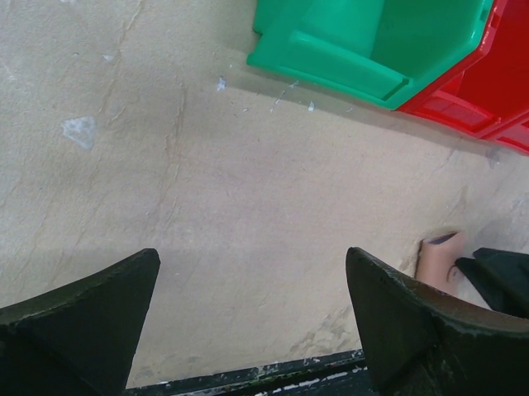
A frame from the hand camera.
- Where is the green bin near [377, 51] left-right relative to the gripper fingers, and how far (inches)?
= right 3.6
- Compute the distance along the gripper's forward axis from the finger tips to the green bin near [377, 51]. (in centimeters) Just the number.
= 16.4
